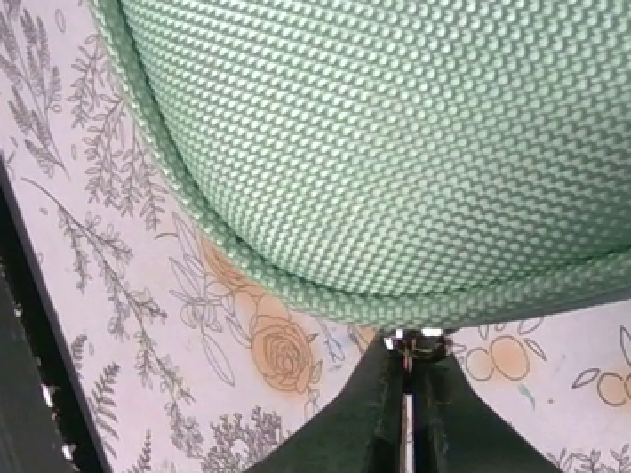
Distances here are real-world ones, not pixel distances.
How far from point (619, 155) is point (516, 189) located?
13 mm

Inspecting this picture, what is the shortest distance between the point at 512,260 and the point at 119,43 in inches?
2.73

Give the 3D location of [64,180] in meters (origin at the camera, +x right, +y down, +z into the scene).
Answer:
(-0.095, -0.021, 0.308)

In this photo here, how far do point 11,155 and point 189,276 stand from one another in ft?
0.331

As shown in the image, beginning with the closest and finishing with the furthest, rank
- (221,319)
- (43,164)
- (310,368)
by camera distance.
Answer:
(310,368), (221,319), (43,164)

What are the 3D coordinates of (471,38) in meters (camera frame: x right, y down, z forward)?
(0.019, -0.024, 0.093)

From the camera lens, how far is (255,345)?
26.6 cm

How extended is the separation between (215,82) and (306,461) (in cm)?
5.8

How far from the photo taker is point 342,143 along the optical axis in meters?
0.105

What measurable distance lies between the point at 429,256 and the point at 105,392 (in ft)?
0.815

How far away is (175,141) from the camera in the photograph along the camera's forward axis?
0.125 m

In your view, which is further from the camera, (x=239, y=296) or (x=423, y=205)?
(x=239, y=296)

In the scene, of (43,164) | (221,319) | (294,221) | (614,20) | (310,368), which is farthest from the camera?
(43,164)

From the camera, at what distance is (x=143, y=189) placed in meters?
0.284

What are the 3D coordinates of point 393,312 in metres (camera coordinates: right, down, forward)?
(0.011, 0.011, 0.109)

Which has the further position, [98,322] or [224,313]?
[98,322]

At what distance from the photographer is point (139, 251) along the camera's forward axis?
29.2 centimetres

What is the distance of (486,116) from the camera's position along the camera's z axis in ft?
0.310

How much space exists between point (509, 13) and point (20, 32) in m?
0.257

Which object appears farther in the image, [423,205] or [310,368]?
[310,368]

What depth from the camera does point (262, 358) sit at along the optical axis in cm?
26.6

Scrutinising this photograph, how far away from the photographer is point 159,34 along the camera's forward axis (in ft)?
0.390

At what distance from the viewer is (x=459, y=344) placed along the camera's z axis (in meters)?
0.217
